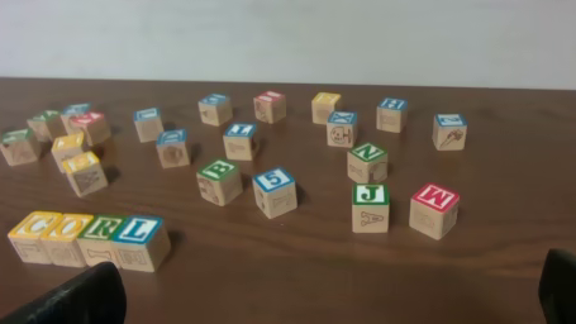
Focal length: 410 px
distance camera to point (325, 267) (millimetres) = 322
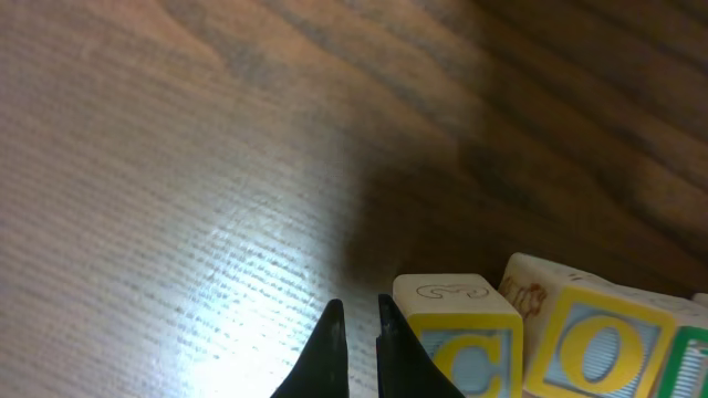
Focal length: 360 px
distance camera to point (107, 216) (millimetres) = 121
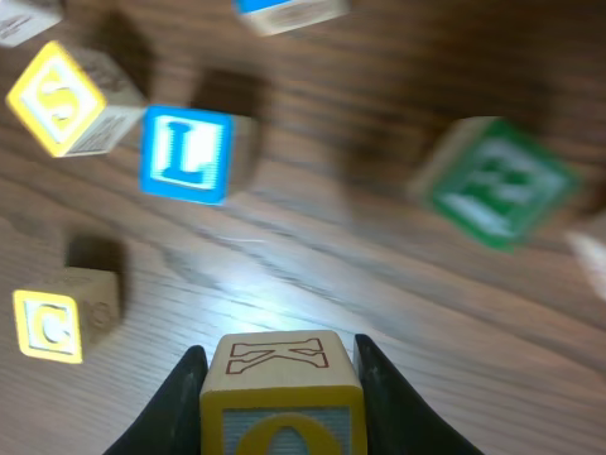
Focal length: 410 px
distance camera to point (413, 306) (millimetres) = 165
